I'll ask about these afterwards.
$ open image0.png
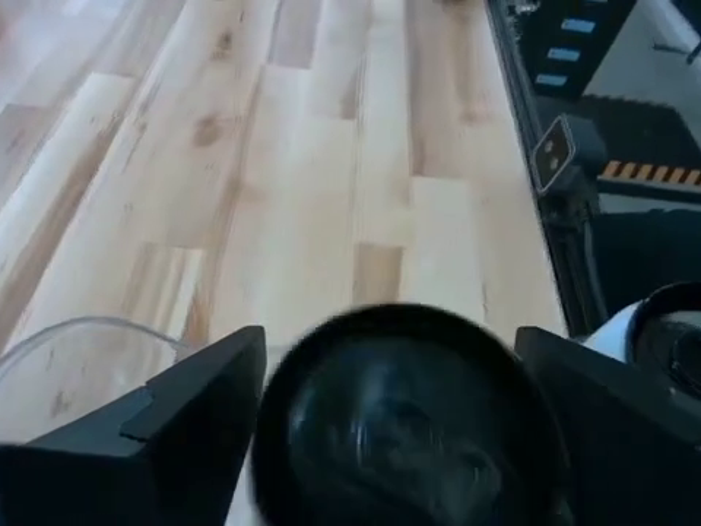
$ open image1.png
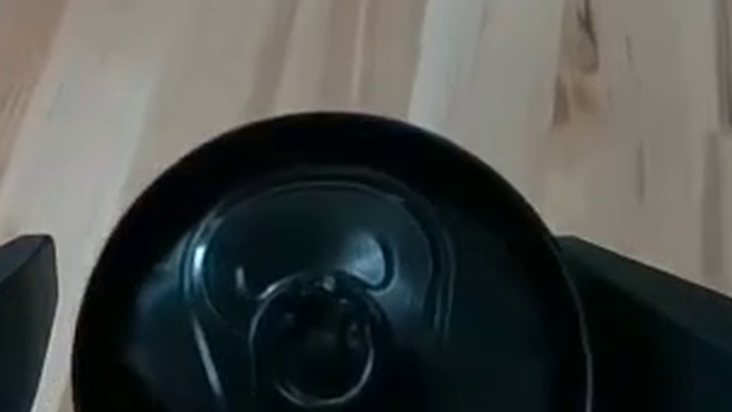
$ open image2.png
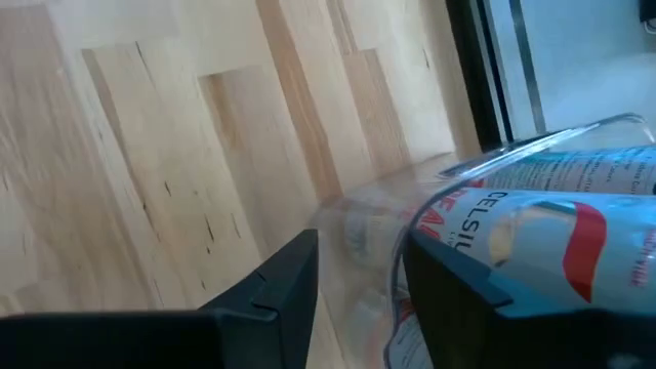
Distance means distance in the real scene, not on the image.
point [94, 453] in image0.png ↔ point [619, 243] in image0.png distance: 14.2 inches
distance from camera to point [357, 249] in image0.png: 12.3 inches
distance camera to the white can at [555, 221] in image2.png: 3.8 inches
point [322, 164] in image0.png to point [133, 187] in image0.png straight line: 5.2 inches
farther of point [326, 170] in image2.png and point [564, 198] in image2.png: point [326, 170] in image2.png
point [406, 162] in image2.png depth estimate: 9.3 inches
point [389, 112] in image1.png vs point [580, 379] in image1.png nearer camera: point [580, 379] in image1.png
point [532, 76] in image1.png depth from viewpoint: 10.4 inches
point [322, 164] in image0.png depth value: 14.0 inches
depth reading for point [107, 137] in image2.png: 6.4 inches
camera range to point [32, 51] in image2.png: 5.8 inches
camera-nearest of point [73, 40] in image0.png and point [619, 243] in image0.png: point [619, 243] in image0.png
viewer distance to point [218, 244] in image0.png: 12.0 inches
